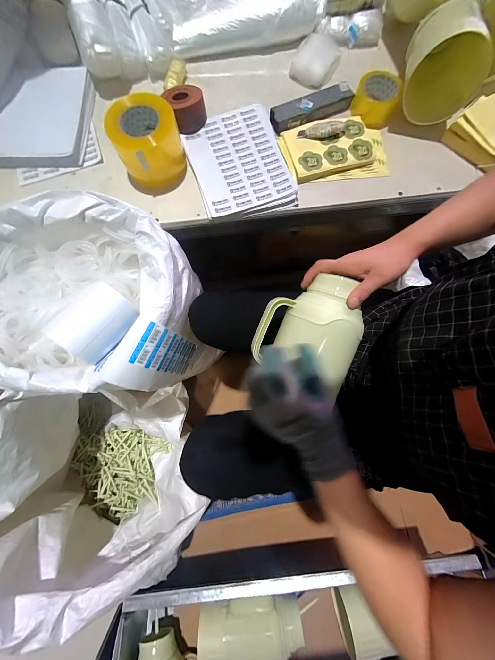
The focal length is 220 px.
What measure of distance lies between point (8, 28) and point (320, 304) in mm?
986

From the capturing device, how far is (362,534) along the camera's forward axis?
0.257m

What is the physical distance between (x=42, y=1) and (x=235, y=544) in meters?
1.707

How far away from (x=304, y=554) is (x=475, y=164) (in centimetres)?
122.3

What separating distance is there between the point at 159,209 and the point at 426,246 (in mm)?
523

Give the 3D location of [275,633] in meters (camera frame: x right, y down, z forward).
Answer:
(0.069, 0.748, 0.553)

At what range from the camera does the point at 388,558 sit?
253 millimetres

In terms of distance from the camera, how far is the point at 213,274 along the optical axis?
1007 mm

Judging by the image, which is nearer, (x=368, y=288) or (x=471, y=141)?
(x=368, y=288)

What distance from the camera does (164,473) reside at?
0.789 m

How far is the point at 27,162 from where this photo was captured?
0.540m

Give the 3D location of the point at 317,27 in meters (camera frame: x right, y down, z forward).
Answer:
(0.179, -0.775, 0.575)

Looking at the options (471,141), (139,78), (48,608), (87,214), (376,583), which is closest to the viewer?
(376,583)

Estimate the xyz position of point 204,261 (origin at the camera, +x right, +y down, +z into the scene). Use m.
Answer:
(-0.186, -0.292, 0.961)

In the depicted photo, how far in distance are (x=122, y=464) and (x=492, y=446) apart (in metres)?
1.042

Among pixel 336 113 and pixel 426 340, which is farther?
pixel 336 113

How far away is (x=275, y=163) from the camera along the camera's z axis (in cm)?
51.4

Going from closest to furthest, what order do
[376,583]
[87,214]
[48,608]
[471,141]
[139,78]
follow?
1. [376,583]
2. [87,214]
3. [48,608]
4. [471,141]
5. [139,78]

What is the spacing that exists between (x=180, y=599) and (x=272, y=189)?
1.003 metres

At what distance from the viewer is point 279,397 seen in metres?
0.264

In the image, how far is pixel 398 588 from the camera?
241mm

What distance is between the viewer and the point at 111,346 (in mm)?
377
